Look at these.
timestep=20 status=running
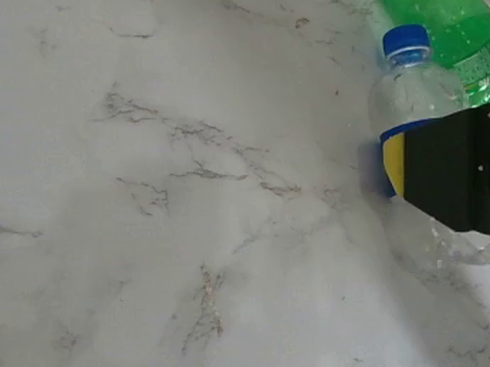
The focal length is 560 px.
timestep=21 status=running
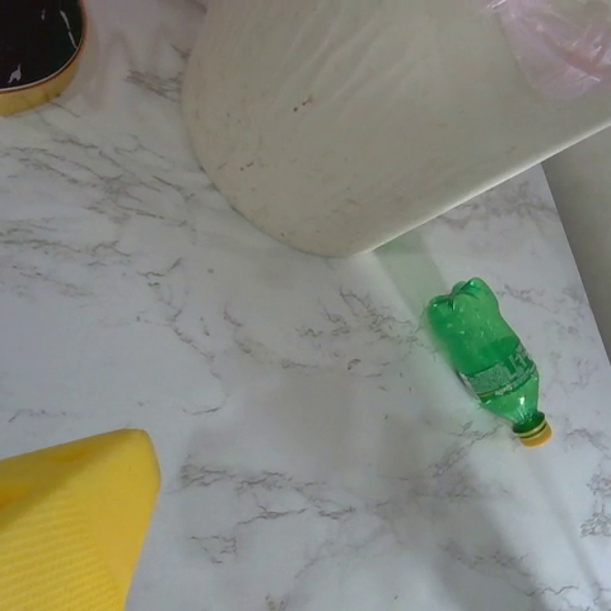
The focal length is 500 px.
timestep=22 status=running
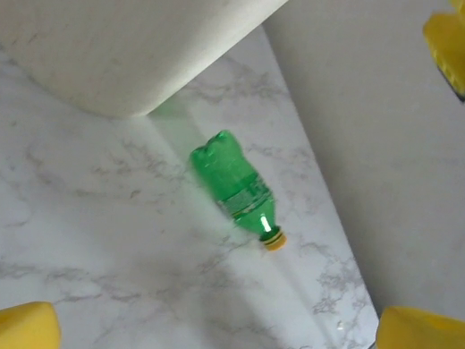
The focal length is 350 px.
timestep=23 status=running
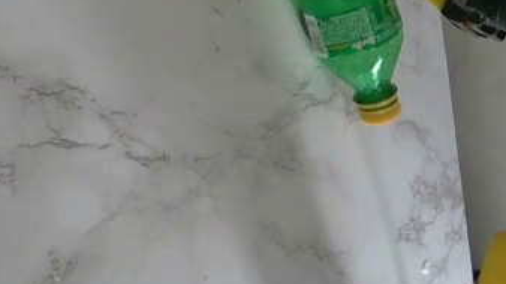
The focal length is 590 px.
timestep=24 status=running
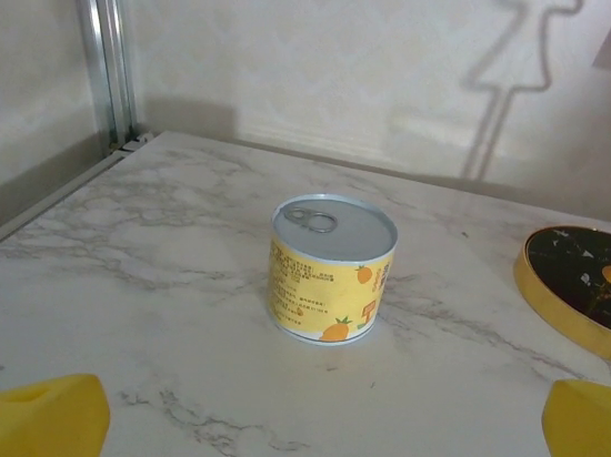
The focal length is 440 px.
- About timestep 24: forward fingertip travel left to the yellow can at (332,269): 5.2 inches
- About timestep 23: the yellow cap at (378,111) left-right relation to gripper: right
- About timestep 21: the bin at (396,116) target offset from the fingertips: right by 0.1 inches, up by 1.3 inches and forward by 7.5 inches
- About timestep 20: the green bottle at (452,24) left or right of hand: right
